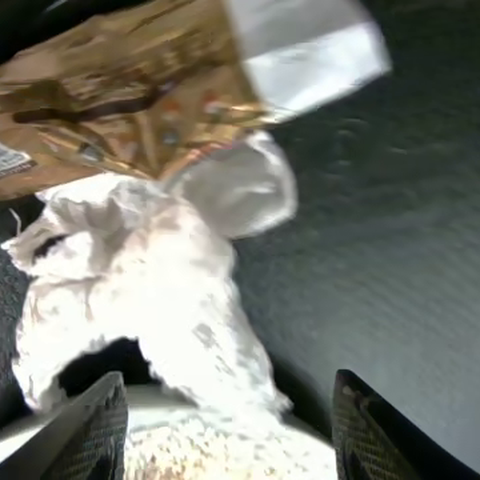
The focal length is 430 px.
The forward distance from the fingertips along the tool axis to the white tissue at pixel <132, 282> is 0.03 m.
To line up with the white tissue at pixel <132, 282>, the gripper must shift left.
